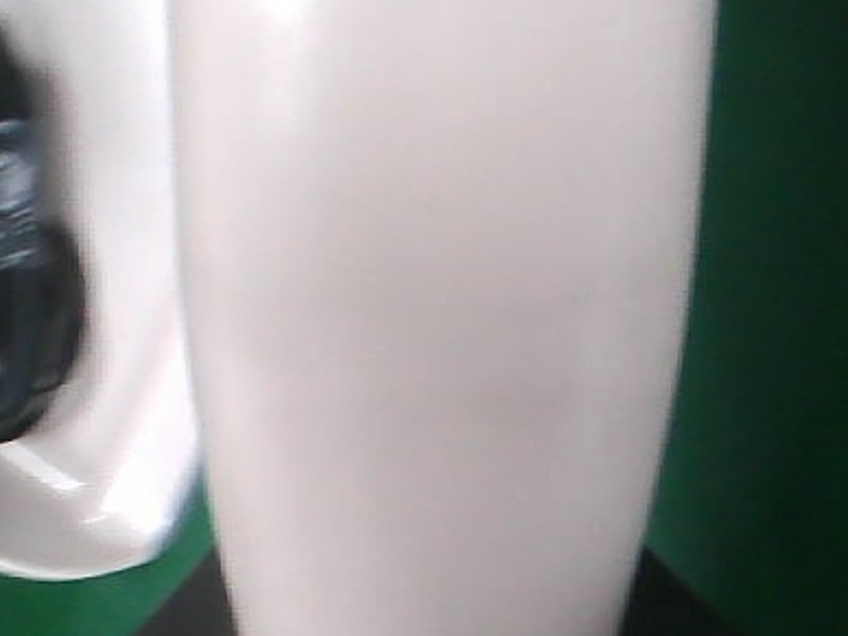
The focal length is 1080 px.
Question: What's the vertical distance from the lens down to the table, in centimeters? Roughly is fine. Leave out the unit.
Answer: 27

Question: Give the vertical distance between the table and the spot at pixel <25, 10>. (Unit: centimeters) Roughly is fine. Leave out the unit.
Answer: 0

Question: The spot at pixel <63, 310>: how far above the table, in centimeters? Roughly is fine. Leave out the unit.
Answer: 2

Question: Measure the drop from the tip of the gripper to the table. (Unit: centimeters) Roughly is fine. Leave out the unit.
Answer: 16

